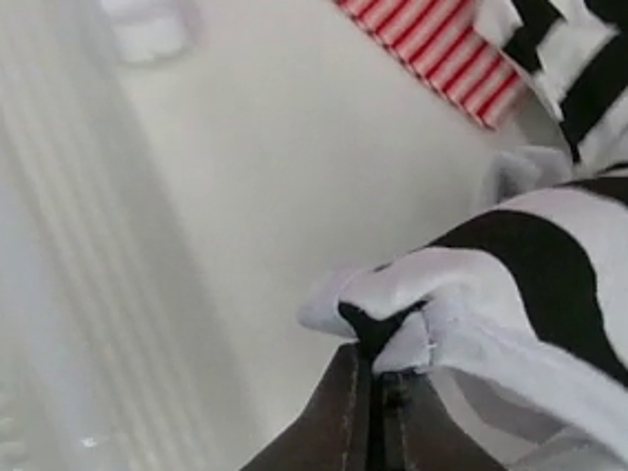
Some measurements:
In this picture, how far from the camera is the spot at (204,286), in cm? 34.0 centimetres
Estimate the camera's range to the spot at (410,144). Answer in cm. 35.2 centimetres
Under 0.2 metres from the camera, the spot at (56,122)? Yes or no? No
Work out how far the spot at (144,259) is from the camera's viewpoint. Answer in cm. 34.1 centimetres
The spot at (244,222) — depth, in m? 0.345 metres
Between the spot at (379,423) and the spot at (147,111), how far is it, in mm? 263 millimetres
